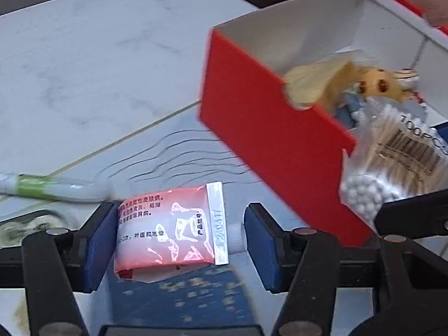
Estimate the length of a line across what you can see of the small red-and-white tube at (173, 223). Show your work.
True span ≈ 2.9 cm
Edges: (167, 189), (183, 271)
Apparent span = √((183 - 167)² + (271 - 189)²) = 84 px
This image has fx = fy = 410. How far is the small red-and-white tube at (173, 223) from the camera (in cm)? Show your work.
Distance = focal length × true span / apparent span = 410 × 2.9 / 84 = 14.2 cm
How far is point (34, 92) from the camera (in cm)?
42.8
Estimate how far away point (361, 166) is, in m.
0.168
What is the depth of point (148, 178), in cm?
36.0
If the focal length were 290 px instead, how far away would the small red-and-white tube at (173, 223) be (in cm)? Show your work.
Distance = focal length × true span / apparent span = 290 × 2.9 / 84 = 10.0 cm
